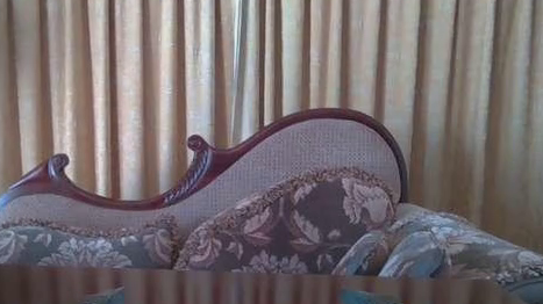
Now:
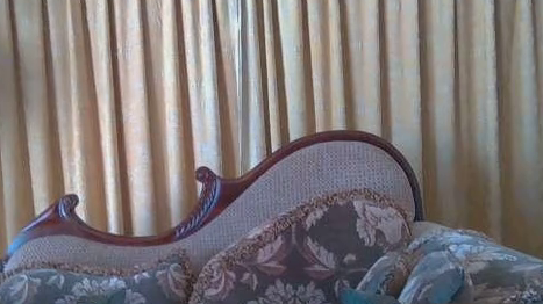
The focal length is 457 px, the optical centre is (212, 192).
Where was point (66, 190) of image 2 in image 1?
[55, 150]
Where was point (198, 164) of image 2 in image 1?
[190, 132]
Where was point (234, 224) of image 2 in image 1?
[223, 194]
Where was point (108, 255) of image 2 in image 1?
[96, 217]
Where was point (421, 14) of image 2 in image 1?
out of view
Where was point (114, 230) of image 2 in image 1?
[102, 192]
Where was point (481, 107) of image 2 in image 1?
[474, 95]
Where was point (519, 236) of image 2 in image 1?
[496, 224]
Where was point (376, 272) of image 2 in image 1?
[359, 248]
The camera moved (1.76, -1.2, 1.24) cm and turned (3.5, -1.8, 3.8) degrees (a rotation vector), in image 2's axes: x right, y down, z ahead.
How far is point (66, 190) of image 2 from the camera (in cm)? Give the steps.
Match in image 1: (55, 150)
Lens distortion: small
Corrected for the turn = (55, 150) rotated by (-3.5, 1.8, -3.8) degrees = (70, 188)
Shift in x = 70 − 66 = 4 px, too small to triangulate
Depth by eye ≈ 243.8 cm
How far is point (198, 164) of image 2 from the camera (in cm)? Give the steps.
Match in image 1: (190, 132)
Lens distortion: small
Corrected for the turn = (190, 132) rotated by (-3.5, 1.8, -3.8) degrees = (201, 161)
Shift in x = 201 − 198 = 3 px, too small to triangulate
Depth by eye ≈ 232.3 cm
